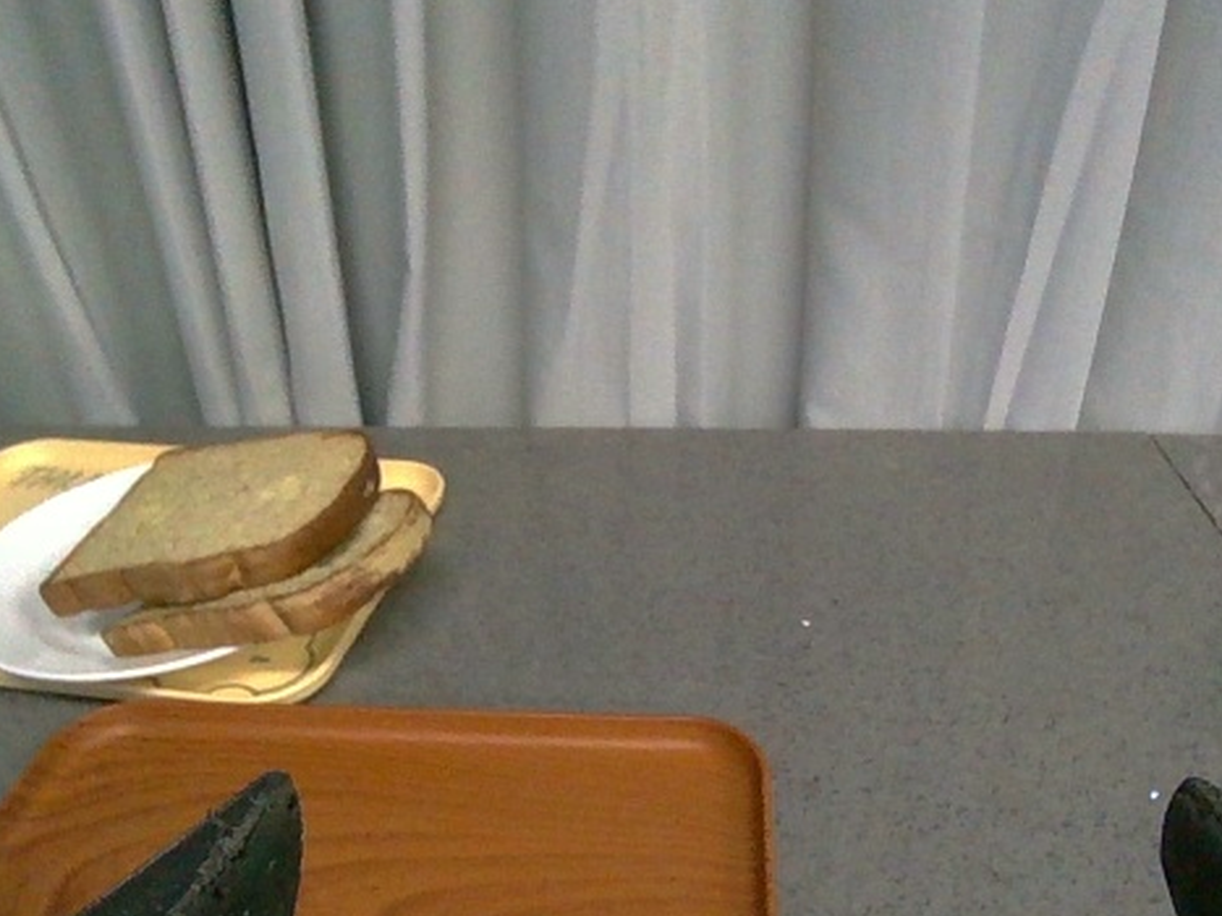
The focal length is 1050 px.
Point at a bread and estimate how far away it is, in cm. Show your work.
Location: (223, 519)
Opposite edges: (82, 540), (370, 499)
Apparent size = sqrt((370 - 82)^2 + (540 - 499)^2) = 291 px
Physical size: about 13.1 cm
Distance = focal length * physical size / apparent size = 1050 * 13.1 / 291 = 47.3 cm
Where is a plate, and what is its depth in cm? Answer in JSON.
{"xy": [3, 624], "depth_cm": 49.8}
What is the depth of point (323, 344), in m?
0.681
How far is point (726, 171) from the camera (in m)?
0.620
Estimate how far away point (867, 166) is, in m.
0.583
